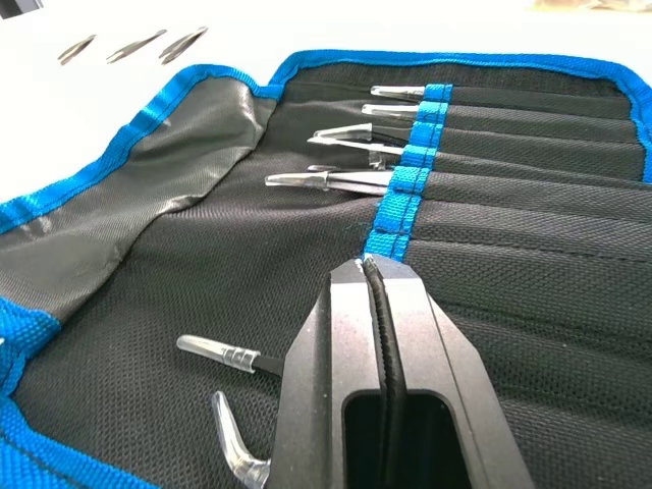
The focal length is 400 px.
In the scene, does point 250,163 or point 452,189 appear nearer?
point 452,189

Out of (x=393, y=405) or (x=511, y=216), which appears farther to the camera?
(x=511, y=216)

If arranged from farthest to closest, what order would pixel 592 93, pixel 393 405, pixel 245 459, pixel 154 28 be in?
1. pixel 154 28
2. pixel 592 93
3. pixel 245 459
4. pixel 393 405

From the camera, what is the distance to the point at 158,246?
0.133 metres

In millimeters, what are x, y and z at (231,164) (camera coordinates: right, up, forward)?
(-40, 33, 170)

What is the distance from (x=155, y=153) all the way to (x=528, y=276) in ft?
0.504

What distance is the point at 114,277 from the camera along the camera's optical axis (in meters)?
0.130

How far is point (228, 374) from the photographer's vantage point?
0.336 feet

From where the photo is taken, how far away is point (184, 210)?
14.9 cm

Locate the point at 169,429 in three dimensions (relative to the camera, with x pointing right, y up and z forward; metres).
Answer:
(-0.037, -0.045, 0.094)

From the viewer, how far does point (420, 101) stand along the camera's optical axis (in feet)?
0.616

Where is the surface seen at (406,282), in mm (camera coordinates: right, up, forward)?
(16, -8, 79)

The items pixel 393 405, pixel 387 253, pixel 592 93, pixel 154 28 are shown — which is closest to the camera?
pixel 393 405

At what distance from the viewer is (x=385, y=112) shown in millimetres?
180

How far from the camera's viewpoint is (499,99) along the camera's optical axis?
17.6 cm

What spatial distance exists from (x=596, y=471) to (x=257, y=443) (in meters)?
0.069

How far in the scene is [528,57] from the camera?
18.6cm

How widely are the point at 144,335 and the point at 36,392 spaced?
0.030m

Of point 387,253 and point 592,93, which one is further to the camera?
point 592,93

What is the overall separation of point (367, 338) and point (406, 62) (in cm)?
17.3

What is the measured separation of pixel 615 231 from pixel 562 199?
0.019 m

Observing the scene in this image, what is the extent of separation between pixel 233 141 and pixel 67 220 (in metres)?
0.074

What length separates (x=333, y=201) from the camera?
0.142m
